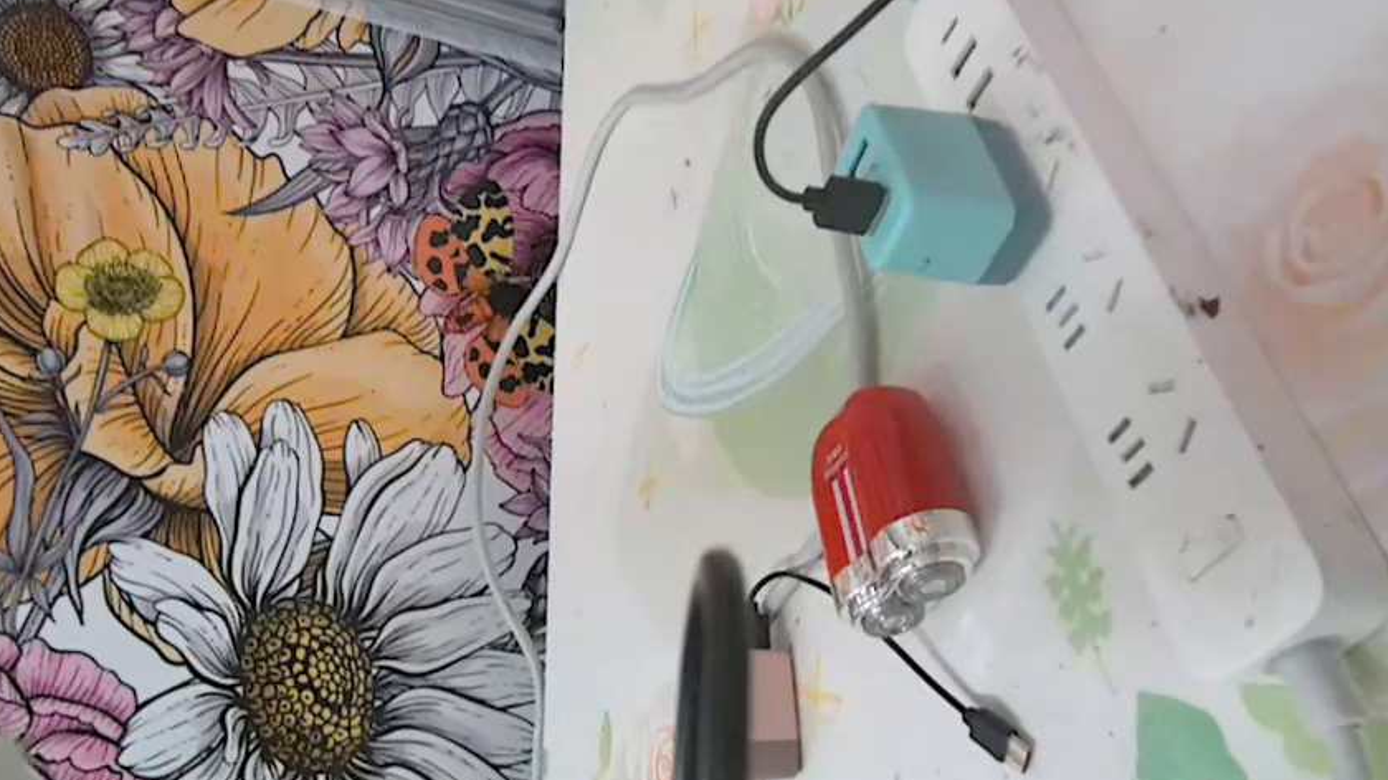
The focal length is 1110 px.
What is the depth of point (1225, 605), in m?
0.243
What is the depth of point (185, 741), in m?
0.661
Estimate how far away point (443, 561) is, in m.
0.741
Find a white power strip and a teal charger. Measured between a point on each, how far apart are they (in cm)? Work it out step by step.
White power strip: at (1264, 564), depth ≈ 23.5 cm
Teal charger: at (957, 225), depth ≈ 28.5 cm
Difference in the image plane ≈ 9.5 cm
Depth difference = 28.5 - 23.5 = 5.0 cm
Straight-line distance = sqrt(difference in the image plane^2 + depth difference^2) = sqrt(9.5^2 + 5.0^2) = 10.7 cm
